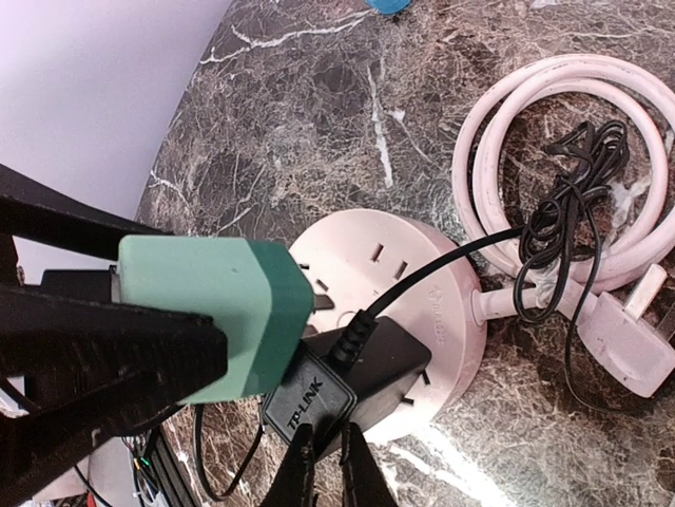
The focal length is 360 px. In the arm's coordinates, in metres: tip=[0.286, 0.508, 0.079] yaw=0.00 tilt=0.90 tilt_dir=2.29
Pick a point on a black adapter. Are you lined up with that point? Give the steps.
Black adapter: at (322, 395)
Going straight down, the gripper lands at: (383, 416)
Gap right in the image ≈ 0.002 m
Gap up in the image ≈ 0.014 m
Image right, in the arm's axes = (cos(yaw), sin(yaw)) = (cos(0.00), sin(0.00)) = (1.000, 0.000)
Image up, in the arm's axes = (-sin(yaw), cos(yaw)) = (0.000, 1.000)
Move = gap right · image right + gap up · image up = 0.002 · (1.000, 0.000) + 0.014 · (0.000, 1.000) = (0.002, 0.014) m
Goal = tip + move = (0.286, 0.508) + (0.002, 0.014) = (0.288, 0.522) m
Length of the move = √(0.002² + 0.014²) = 0.014 m
Lined up (within 0.02 m)? 0.014 < 0.02, so yes
